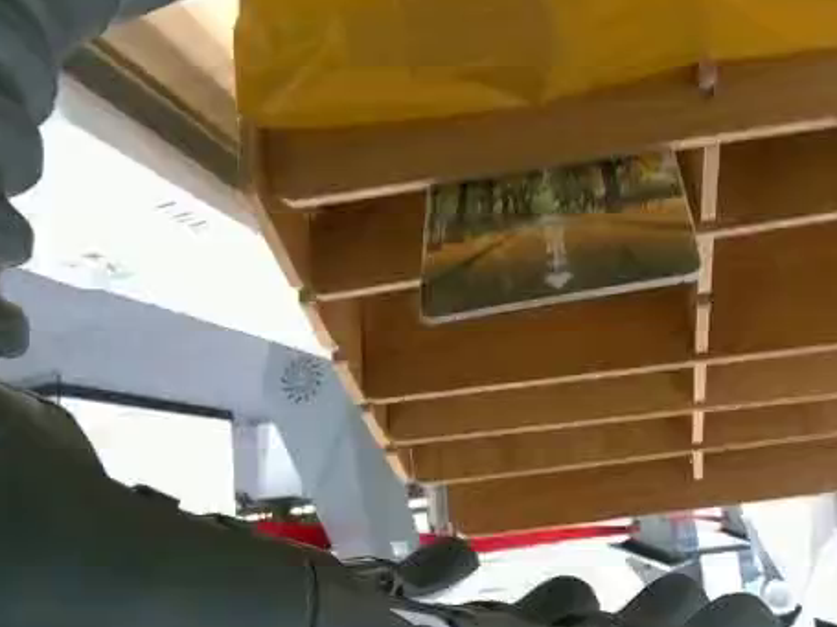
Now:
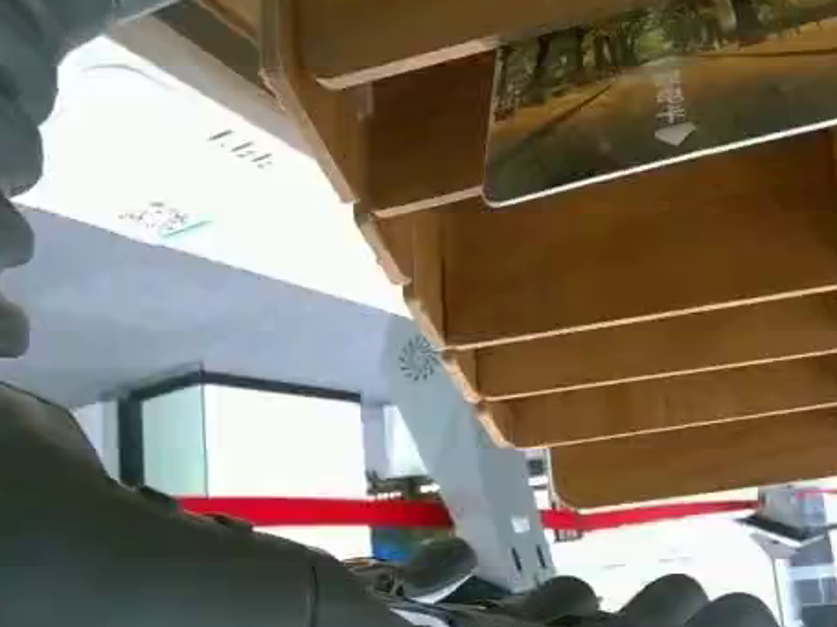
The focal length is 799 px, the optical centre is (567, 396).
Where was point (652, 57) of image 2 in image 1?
[544, 213]
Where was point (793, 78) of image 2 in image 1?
[640, 245]
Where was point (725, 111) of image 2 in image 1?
[594, 264]
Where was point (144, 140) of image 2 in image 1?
[94, 206]
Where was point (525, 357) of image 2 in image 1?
[429, 409]
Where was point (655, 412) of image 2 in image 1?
[537, 457]
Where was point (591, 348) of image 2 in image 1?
[486, 404]
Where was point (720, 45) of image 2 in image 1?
[592, 209]
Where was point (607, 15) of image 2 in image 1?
[513, 172]
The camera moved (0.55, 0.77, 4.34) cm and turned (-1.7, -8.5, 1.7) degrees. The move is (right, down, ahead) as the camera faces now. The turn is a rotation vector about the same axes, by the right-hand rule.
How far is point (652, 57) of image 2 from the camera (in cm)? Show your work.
Same point in image 1: (544, 213)
Lens distortion: small
With the camera's turn undone = (544, 213) rotated by (1.7, 8.5, -1.7) degrees = (657, 186)
Shift in y = 186 - 57 = 129 px
Pixels from centre = 186 - 396 = -210 px
Depth = (focal length * move down - pixels from centre * move ahead) / shift = (799 * 0.77 - (-210) * 4.34) / 129 = (615.23 - (-911.4)) / 129 = 1526.63 / 129 = 11.8 cm
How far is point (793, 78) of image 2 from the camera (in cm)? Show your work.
Same point in image 1: (640, 245)
Lens distortion: small
With the camera's turn undone = (640, 245) rotated by (1.7, 8.5, -1.7) degrees = (758, 212)
Shift in y = 212 - 78 = 134 px
Pixels from centre = 212 - 396 = -184 px
Depth = (focal length * move down - pixels from centre * move ahead) / shift = (799 * 0.77 - (-184) * 4.34) / 134 = (615.23 - (-798.56)) / 134 = 1413.79 / 134 = 10.6 cm
